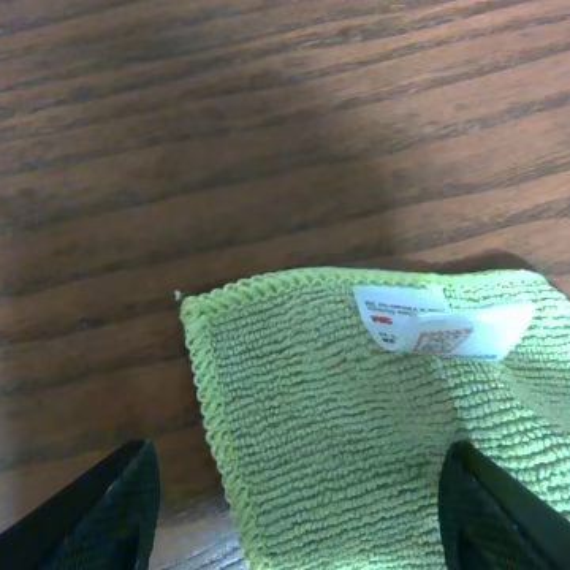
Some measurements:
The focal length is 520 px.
The horizontal offset in the image from the tool tip to the cloth at <339, 414> is 0.010 m to the right.
Relative to the jaws, the side-to-side position of the white label at <412, 323> is 0.025 m to the right.
In the gripper's frame, the white label at <412, 323> sits relative to its pointing line, up or down, at 0.018 m up.
Projected onto the approach axis, the distance from the fingertips to the cloth at <339, 414> comes to 0.010 m.
